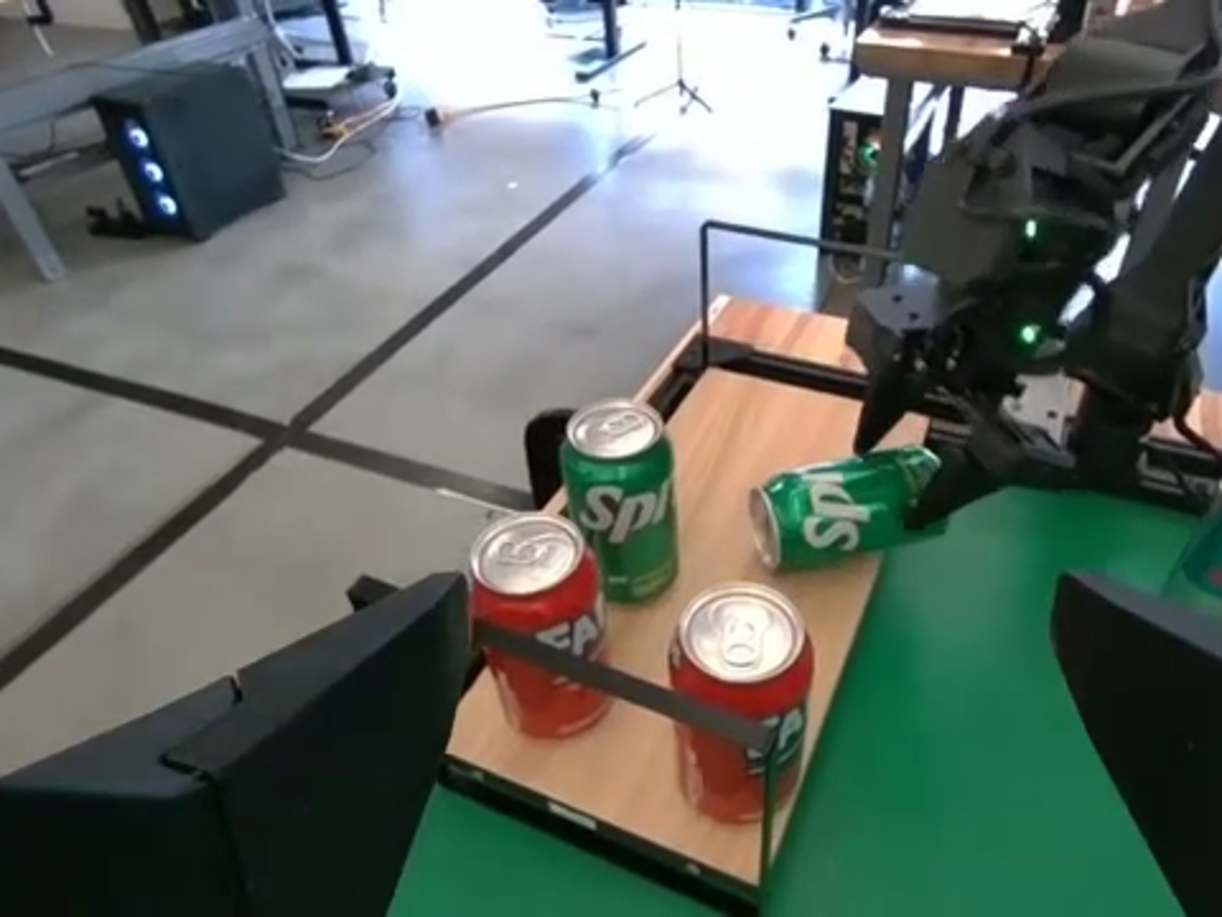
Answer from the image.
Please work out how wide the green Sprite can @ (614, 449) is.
6.1 centimeters.
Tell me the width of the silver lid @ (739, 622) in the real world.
5.3 centimeters.
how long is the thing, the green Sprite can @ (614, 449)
12.9 centimeters.
